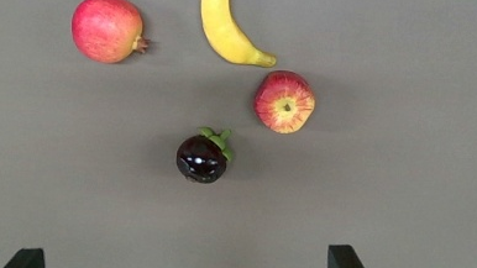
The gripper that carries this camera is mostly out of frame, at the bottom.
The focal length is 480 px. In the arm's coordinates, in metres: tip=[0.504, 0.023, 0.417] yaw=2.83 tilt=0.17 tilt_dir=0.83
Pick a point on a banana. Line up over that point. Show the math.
Banana: at (225, 35)
Where the gripper would land: (234, 48)
Offset right in the image ≈ -0.010 m
Offset up in the image ≈ 0.016 m
Image right, in the arm's axes = (cos(yaw), sin(yaw)) = (cos(2.83), sin(2.83)) = (-0.952, 0.307)
Image up, in the arm's axes = (-sin(yaw), cos(yaw)) = (-0.307, -0.952)
Move = offset right · image right + offset up · image up = -0.010 · (-0.952, 0.307) + 0.016 · (-0.307, -0.952) = (0.005, -0.018) m
Target = tip + move = (0.504, 0.023) + (0.005, -0.018) = (0.509, 0.005) m
Distance to move = √(0.005² + (-0.018)²) = 0.019 m
Lined up already (within 0.02 m)? 0.019 < 0.02, so yes
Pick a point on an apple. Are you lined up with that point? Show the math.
Apple: at (283, 96)
Where the gripper would land: (234, 48)
Offset right in the image ≈ 0.054 m
Offset up in the image ≈ -0.050 m
Image right, in the arm's axes = (cos(yaw), sin(yaw)) = (cos(2.83), sin(2.83)) = (-0.952, 0.307)
Image up, in the arm's axes = (-sin(yaw), cos(yaw)) = (-0.307, -0.952)
Move = offset right · image right + offset up · image up = 0.054 · (-0.952, 0.307) + (-0.050) · (-0.307, -0.952) = (-0.036, 0.064) m
Target = tip + move = (0.504, 0.023) + (-0.036, 0.064) = (0.468, 0.087) m
Distance to move = √((-0.036)² + 0.064²) = 0.073 m
Lined up (within 0.02 m)? 0.073 ≥ 0.02, so no
